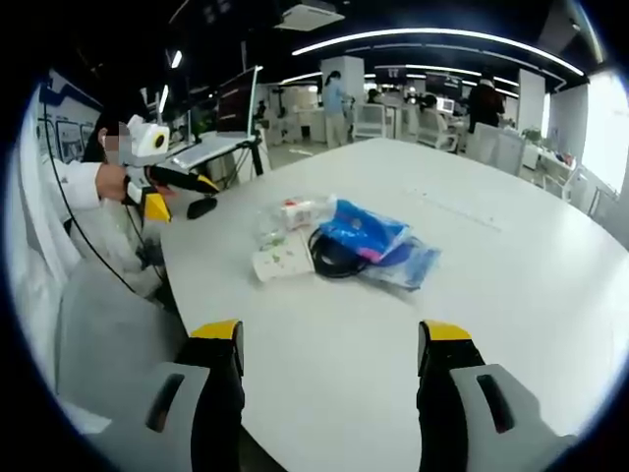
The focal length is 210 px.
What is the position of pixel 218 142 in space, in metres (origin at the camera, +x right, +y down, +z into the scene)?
(-0.389, -0.320, 0.639)

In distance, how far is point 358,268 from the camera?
0.984 feet

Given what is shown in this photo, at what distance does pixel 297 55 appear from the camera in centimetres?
428.0

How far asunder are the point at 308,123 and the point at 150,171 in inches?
191.19

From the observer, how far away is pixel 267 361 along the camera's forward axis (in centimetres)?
20.7

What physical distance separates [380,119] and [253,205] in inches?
108.18

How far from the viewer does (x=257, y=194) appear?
0.58m

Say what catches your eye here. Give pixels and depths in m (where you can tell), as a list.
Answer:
- cup (281, 262): 0.284 m
- coiled black cable (329, 258)

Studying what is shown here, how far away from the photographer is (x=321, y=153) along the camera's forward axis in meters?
0.86

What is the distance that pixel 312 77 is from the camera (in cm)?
466.2

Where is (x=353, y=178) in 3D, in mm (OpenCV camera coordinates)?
(85, -157, 619)

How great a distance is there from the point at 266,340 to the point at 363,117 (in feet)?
10.28

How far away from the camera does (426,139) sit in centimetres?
244.4

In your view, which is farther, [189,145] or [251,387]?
[189,145]

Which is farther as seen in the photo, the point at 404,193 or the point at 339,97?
the point at 339,97

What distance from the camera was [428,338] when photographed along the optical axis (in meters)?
0.08

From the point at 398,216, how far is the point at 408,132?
3685 millimetres

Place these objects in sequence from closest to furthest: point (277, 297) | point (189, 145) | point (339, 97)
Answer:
point (277, 297) → point (189, 145) → point (339, 97)
